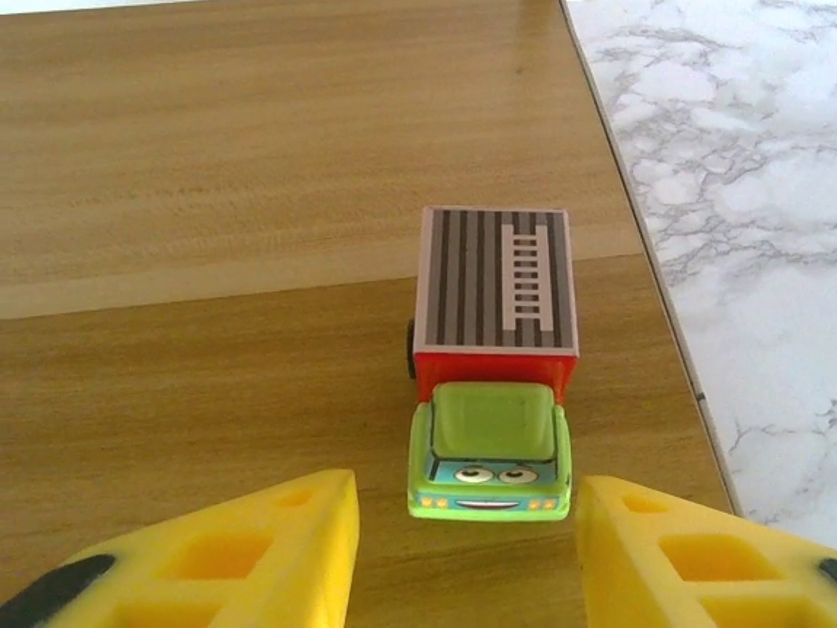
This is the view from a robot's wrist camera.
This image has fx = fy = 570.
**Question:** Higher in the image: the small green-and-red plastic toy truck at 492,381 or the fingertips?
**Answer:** The small green-and-red plastic toy truck at 492,381

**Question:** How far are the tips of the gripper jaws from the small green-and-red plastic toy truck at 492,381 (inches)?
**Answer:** About 0.8 inches

